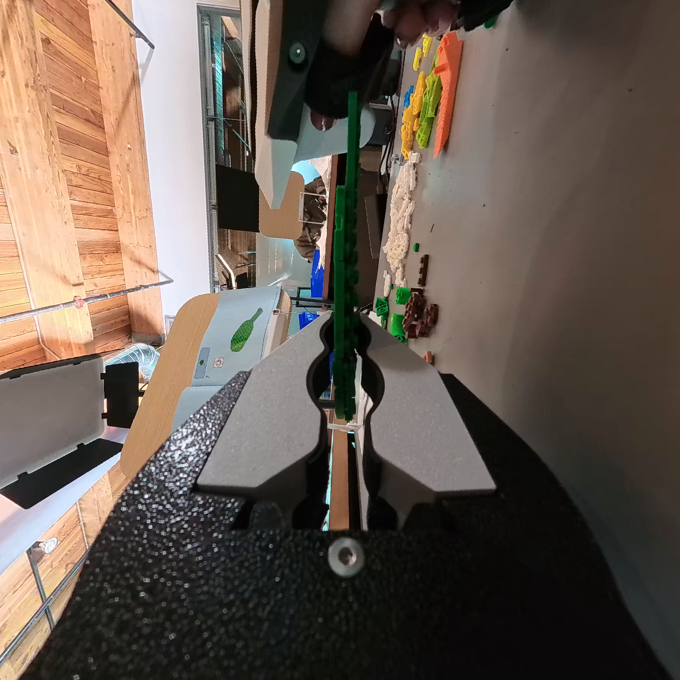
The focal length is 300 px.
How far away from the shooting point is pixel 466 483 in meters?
0.064

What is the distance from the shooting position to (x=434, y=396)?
3.39 inches

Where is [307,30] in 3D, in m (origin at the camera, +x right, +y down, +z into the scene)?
(-0.011, -0.100, 0.101)

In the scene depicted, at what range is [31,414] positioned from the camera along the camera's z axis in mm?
587

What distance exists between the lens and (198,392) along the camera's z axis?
18.66 inches

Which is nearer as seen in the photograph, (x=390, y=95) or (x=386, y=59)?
(x=386, y=59)

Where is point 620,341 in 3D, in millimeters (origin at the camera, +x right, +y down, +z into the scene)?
(66, 1, 71)

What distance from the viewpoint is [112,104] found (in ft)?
10.919

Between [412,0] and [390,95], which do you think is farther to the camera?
[390,95]

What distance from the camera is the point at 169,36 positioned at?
323.4 cm

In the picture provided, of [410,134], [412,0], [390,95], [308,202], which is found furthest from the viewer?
[308,202]

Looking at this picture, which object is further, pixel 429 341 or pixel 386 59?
pixel 429 341

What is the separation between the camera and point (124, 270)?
12.557ft

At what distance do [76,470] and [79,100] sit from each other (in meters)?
4.102

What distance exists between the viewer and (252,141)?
186mm

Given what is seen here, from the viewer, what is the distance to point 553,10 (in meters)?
0.110

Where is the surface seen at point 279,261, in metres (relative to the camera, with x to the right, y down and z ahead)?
(-0.790, -1.019, 4.042)

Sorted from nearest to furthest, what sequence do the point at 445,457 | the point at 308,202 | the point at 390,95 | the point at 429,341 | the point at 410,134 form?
the point at 445,457 → the point at 429,341 → the point at 410,134 → the point at 390,95 → the point at 308,202

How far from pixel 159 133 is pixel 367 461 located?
459.4 cm

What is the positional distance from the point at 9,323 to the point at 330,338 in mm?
3656

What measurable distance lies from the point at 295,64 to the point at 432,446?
0.440ft

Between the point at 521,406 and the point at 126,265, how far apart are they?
184.41 inches

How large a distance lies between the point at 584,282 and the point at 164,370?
0.581 m
